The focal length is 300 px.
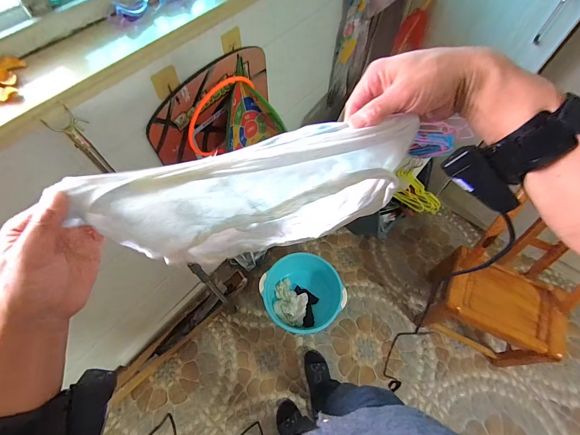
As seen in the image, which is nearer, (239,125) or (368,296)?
(239,125)

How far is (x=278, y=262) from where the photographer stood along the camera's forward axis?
1462 mm

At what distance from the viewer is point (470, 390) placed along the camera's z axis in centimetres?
128.7

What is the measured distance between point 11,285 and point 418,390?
57.38 inches

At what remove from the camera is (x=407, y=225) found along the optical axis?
1609 millimetres

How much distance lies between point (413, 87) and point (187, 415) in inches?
55.59

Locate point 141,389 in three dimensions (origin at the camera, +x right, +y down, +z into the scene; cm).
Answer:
(-62.3, 72.3, 124.7)

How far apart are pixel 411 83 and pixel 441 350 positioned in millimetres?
1429

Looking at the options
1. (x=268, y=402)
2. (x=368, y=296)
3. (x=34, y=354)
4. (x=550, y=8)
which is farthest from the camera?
(x=368, y=296)

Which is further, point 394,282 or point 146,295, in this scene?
point 394,282

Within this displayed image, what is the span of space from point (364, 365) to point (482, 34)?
4.246 feet

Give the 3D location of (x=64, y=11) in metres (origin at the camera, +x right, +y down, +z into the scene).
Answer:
(-0.416, -0.381, 0.549)

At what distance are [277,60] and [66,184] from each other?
114.2cm

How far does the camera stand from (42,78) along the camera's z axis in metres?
0.58

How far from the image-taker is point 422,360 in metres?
1.32

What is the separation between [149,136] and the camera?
693 millimetres

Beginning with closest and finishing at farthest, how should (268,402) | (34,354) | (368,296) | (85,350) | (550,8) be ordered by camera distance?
(34,354), (550,8), (85,350), (268,402), (368,296)

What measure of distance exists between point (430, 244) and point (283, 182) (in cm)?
147.5

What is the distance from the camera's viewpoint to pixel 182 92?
69.2cm

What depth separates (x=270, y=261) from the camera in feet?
5.10

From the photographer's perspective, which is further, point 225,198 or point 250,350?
point 250,350

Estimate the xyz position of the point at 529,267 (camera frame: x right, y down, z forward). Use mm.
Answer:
(908, 188, 1127)

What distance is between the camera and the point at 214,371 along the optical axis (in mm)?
1286
